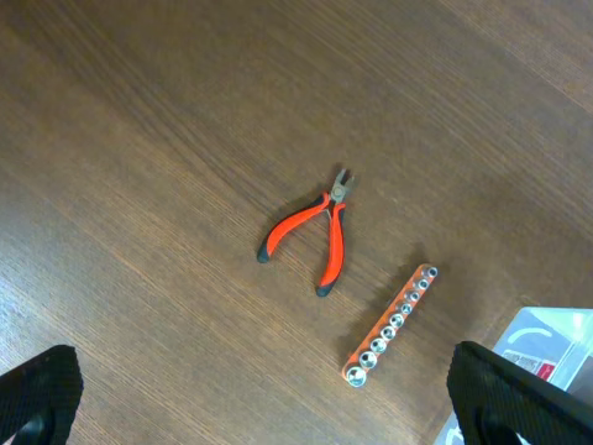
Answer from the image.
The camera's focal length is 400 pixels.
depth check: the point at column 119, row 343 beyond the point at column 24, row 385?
Yes.
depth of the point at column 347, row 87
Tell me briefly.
Approximately 376 mm.
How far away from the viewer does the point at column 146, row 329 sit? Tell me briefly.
330 mm, roughly.
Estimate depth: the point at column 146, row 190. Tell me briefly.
Estimated at 343 mm.
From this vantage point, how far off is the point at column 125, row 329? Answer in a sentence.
That's 328 mm.
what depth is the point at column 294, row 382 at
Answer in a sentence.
The point at column 294, row 382 sits about 339 mm away.
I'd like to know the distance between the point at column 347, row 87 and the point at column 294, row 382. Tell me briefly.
Best guess: 268 mm.
